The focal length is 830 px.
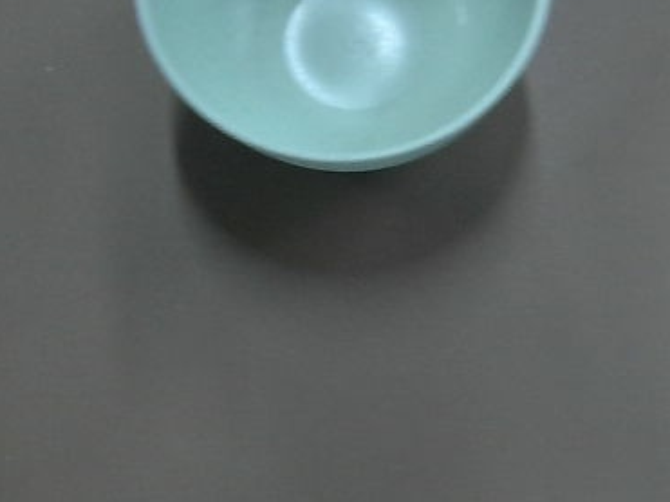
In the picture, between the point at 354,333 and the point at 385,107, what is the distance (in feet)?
0.275

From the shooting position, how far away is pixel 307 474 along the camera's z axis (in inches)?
11.45

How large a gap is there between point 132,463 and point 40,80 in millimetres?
152

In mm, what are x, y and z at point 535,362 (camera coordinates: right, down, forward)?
(71, 39, 291)

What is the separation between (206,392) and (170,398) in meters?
0.013

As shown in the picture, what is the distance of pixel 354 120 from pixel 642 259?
0.382 feet

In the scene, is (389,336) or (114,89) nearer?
(389,336)

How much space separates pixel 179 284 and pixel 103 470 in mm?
70

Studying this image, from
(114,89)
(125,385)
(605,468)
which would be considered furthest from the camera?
(114,89)

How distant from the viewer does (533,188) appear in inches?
12.02

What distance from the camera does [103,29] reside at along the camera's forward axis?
0.338 metres

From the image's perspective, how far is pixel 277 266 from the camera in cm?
30.9

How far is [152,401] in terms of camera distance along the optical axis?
11.90 inches

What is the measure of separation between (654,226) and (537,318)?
0.055 metres

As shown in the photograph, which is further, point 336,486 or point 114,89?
point 114,89

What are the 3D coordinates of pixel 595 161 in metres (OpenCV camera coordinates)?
(0.097, -0.033, 0.305)

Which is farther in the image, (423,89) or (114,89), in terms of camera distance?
(114,89)

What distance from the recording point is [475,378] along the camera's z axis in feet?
0.958

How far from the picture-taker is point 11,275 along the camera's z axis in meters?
0.319

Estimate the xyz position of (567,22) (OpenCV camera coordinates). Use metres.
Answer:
(0.090, -0.088, 0.319)

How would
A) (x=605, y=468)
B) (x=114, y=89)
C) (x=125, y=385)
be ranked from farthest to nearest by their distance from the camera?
(x=114, y=89) → (x=125, y=385) → (x=605, y=468)

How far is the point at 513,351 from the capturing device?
29.3 cm

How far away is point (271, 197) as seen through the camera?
1.032ft
